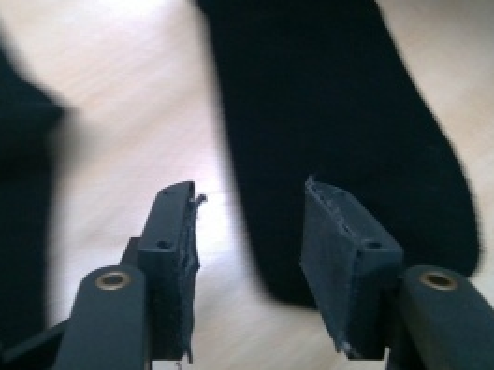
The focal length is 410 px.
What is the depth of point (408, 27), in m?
0.18
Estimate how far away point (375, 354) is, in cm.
7.8
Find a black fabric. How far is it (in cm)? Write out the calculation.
Location: (330, 120)
Opposite edges: (231, 146), (419, 94)
Apparent span = √((419 − 231)² + (146 − 94)²) = 195 px
Physical span ≈ 8.1 cm
Distance = focal length × physical span ÷ apparent span = 410 × 8.1 ÷ 195 = 17.0 cm
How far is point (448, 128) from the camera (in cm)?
15.8
